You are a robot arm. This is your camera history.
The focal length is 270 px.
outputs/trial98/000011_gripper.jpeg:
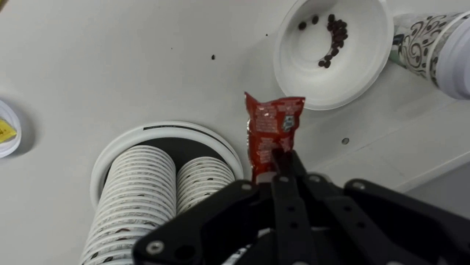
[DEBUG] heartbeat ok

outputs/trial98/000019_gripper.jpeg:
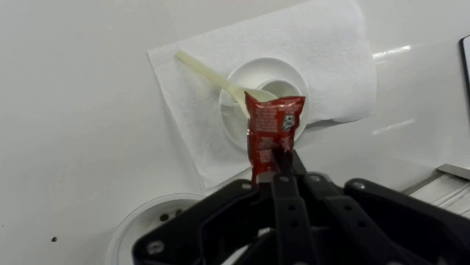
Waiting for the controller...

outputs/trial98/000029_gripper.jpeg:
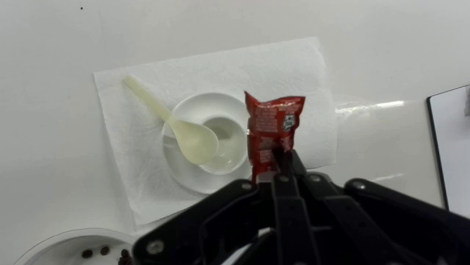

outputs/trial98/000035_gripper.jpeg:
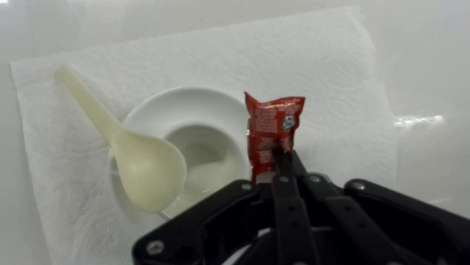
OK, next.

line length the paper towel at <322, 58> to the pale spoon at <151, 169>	0.17 meters
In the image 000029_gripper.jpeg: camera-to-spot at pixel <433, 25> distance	0.40 meters
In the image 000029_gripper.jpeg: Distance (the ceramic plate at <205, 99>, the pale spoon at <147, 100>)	0.07 meters
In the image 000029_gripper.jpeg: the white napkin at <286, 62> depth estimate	0.35 meters
